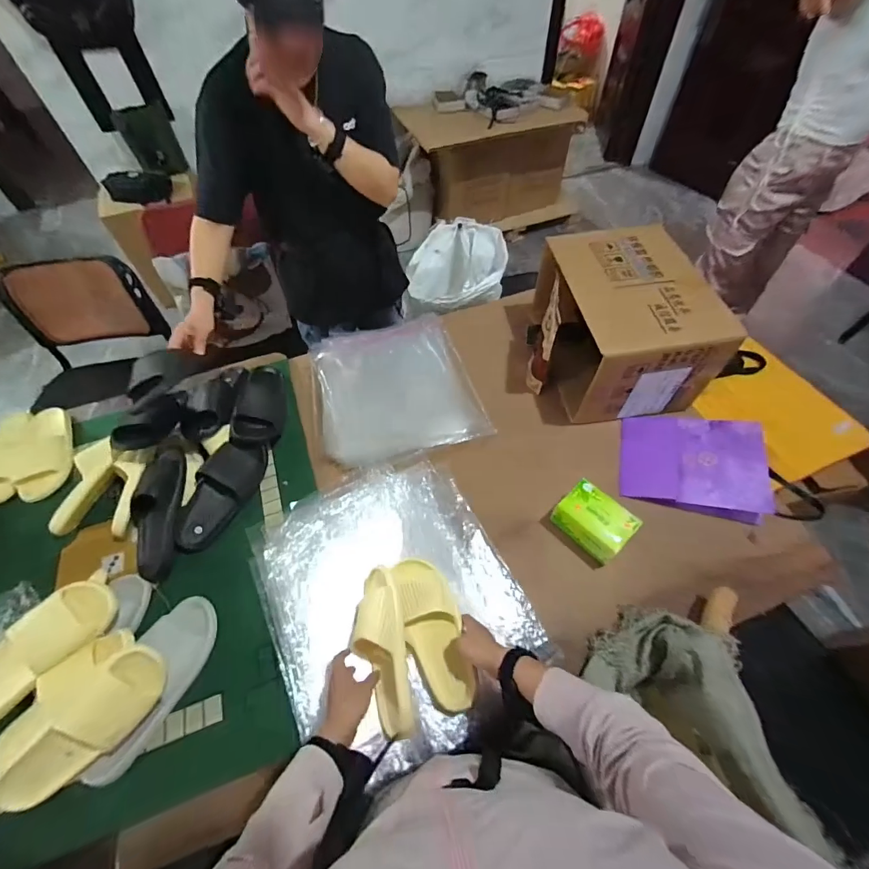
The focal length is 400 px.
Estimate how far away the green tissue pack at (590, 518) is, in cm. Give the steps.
Edges: (565, 494), (624, 547)
True size across the line of sight ≈ 15.2 cm
Size in the image = √((624 - 565)² + (547 - 494)²) = 79 px
Distance = focal length · true size / size in the image = 400 · 15.2 / 79 = 77.0 cm
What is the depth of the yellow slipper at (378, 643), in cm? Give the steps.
Edges: (372, 570), (395, 740)
True size across the line of sight ≈ 27.1 cm
Size in the image = √((395 - 372)² + (740 - 570)²) = 172 px
Distance = focal length · true size / size in the image = 400 · 27.1 / 172 = 63.0 cm
